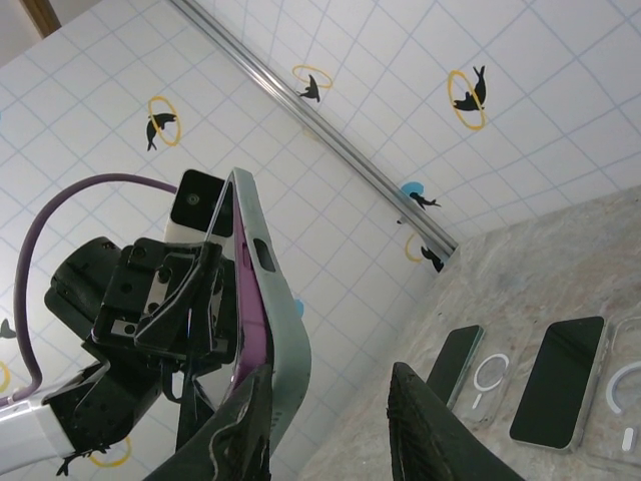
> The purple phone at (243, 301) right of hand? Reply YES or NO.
NO
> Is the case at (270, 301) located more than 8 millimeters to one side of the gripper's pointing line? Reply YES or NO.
YES
